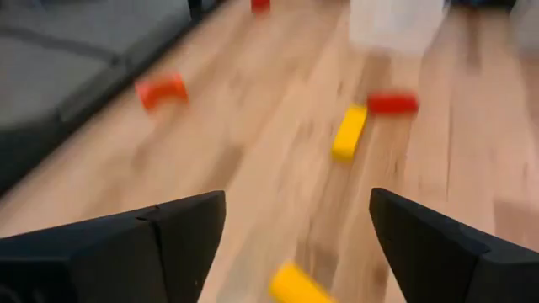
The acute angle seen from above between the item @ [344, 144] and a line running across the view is 65°.
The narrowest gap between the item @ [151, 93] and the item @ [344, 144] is 0.219 meters.
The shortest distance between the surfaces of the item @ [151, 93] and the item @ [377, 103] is 0.255 meters.
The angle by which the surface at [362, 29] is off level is 88°.
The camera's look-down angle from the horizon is 52°.
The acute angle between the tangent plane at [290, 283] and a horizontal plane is 2°.
